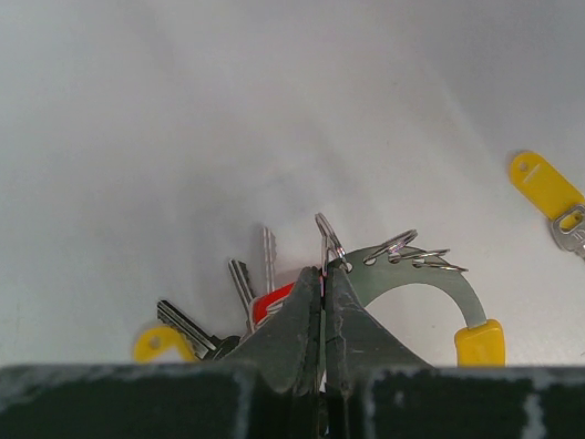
How long is the yellow tag at (x=536, y=180)? A rough figure will do. Reply in plain English.
Answer: Somewhere around 4 cm.
